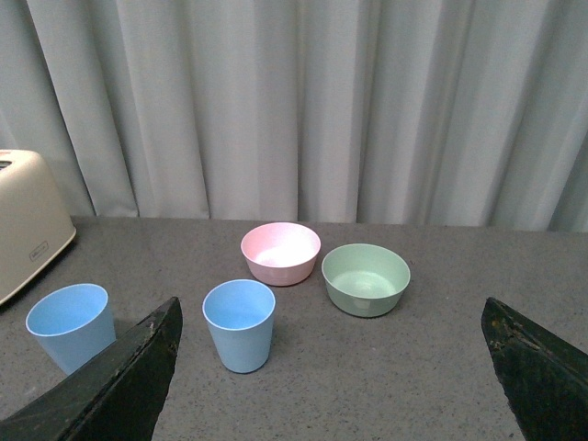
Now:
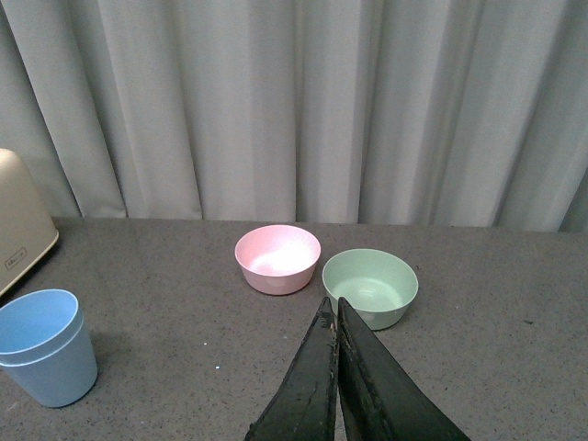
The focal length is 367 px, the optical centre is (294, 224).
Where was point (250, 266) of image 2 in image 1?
[255, 259]
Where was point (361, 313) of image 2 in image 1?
[357, 301]
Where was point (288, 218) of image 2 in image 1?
[290, 217]
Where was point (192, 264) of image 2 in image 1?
[200, 258]
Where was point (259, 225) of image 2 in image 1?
[263, 223]
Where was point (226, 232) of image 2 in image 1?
[232, 230]
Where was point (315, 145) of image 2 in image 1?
[316, 149]
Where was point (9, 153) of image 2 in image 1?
[35, 155]
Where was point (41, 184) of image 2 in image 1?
[60, 184]
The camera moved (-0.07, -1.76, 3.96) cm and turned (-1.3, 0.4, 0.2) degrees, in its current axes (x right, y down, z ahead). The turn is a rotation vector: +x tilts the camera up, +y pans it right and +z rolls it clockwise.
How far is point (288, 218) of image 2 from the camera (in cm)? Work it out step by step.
In image 1: (290, 217)
Lens distortion: small
Corrected for the turn = (290, 217) rotated by (1.3, -0.4, -0.2) degrees = (287, 209)
Parallax in y = 209 - 218 = -9 px, too small to triangulate
Depth: about 66.4 cm
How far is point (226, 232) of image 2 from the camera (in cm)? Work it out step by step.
In image 1: (232, 230)
Lens distortion: small
Corrected for the turn = (232, 230) rotated by (1.3, -0.4, -0.2) degrees = (229, 222)
Parallax in y = 222 - 232 = -10 px
Pixels from centre = 222 - 224 = -2 px
Depth = (focal length * move down - pixels from centre * move ahead) / parallax = (367 * (-1.76) - (-2) * 3.96) / (-10) = (-645.92 - (-7.92)) / (-10) = -638 / (-10) = 63.8 cm
